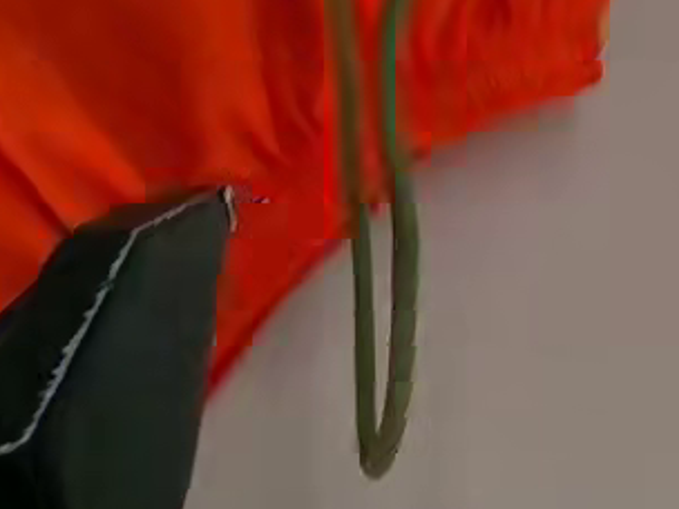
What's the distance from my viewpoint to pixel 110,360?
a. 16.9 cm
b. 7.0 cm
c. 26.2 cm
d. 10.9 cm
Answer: b
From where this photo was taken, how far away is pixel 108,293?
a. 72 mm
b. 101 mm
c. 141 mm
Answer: a
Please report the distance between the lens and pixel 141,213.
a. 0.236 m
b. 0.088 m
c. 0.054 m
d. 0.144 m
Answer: b
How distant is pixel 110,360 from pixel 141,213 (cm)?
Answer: 2.1 cm.
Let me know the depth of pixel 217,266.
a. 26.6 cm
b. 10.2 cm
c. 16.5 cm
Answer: b
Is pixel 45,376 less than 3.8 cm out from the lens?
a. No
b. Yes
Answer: a
